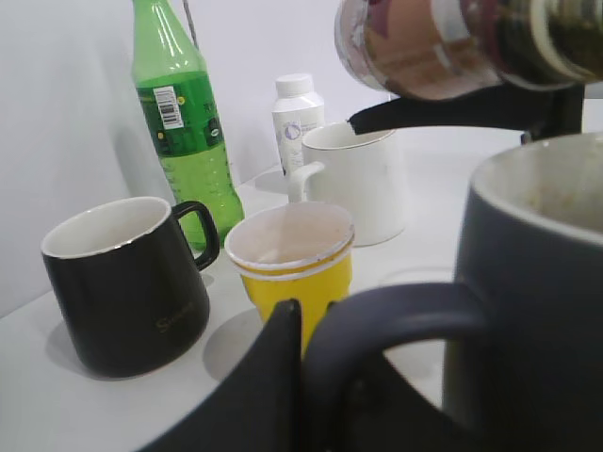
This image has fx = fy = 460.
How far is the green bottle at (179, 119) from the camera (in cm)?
38.9
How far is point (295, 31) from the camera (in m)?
0.643
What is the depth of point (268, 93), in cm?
61.8
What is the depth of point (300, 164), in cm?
51.2
